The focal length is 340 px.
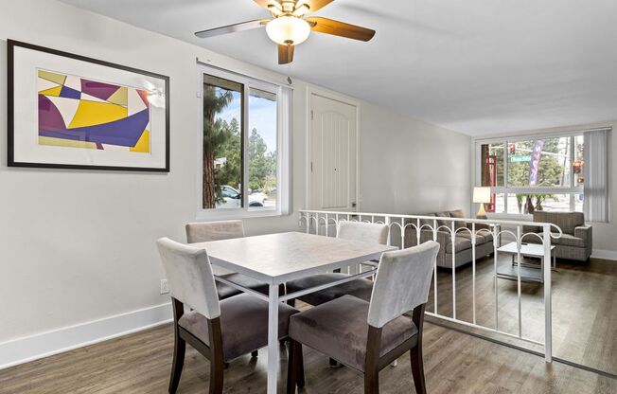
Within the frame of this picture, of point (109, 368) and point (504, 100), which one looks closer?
point (109, 368)

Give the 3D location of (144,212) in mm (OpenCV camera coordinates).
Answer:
(-1261, 120, 2574)

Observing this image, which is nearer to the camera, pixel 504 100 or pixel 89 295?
pixel 89 295

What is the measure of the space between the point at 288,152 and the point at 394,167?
7.07 feet

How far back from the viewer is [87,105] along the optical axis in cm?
228

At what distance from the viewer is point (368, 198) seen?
4625 millimetres

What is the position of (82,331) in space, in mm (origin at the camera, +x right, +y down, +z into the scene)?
(-1545, 917, 2295)

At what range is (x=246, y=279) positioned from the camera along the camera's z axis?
7.20 ft

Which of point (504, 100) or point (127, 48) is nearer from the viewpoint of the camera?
point (127, 48)

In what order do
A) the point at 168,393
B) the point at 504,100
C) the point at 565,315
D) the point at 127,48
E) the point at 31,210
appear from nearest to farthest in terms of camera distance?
the point at 168,393 → the point at 31,210 → the point at 127,48 → the point at 565,315 → the point at 504,100

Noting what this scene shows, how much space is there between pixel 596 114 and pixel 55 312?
700cm

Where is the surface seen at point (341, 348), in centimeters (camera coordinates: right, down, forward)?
(14, 65, 143)

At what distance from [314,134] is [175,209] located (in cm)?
178

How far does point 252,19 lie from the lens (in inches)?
94.3

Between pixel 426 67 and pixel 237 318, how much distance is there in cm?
290

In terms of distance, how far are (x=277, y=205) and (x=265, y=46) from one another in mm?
1544

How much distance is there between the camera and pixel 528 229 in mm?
5707

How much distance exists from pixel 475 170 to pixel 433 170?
184 centimetres

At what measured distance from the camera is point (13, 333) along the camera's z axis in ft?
6.73

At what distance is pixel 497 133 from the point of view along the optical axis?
6.74 m

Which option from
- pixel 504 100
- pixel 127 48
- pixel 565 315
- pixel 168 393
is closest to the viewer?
pixel 168 393

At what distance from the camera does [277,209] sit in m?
3.57

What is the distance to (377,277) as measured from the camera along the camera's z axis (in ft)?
4.34
